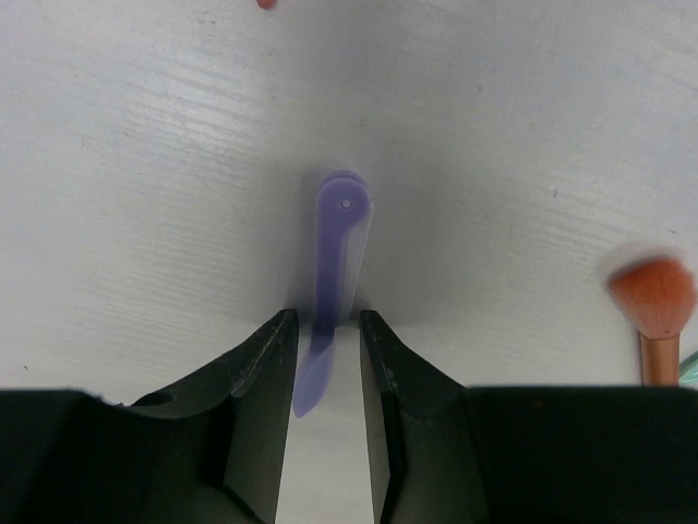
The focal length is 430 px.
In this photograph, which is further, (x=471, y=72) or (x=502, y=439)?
(x=471, y=72)

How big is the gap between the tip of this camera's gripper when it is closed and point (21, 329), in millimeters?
110

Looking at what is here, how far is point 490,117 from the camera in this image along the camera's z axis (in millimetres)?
109

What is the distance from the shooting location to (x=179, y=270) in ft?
0.445

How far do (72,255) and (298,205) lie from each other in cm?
7.4

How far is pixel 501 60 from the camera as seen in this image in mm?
102

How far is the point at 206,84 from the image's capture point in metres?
0.105

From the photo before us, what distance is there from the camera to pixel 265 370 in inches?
3.66

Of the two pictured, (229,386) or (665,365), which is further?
(665,365)

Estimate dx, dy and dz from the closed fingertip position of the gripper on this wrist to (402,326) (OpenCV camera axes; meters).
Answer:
(0.026, 0.003, 0.000)

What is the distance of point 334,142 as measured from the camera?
0.370 ft

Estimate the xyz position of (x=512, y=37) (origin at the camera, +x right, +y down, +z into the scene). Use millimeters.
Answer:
(39, -54, 99)

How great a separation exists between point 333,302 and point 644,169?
99 millimetres

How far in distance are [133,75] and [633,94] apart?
12.5cm

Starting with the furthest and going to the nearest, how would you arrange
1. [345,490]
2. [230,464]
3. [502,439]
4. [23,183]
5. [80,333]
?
[345,490] → [80,333] → [23,183] → [230,464] → [502,439]

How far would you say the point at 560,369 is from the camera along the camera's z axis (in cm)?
16.3

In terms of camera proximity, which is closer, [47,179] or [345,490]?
[47,179]

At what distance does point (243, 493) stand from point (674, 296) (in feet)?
0.462

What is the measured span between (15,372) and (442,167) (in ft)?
0.572

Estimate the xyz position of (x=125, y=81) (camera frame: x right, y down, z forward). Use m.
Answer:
(-0.054, -0.046, 0.104)

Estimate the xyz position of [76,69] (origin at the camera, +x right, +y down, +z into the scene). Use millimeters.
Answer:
(-65, -49, 102)

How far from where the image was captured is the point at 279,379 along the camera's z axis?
0.115 meters

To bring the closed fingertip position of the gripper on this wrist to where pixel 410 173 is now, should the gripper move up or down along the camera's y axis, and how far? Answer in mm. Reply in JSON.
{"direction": "up", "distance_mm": 43}

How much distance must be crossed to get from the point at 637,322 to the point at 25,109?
19.5 centimetres

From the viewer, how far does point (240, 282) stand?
0.139 metres

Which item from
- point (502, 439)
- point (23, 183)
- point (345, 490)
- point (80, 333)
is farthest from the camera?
point (345, 490)

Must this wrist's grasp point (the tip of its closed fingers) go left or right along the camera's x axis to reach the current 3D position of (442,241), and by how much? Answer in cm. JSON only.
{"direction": "right", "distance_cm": 3.5}
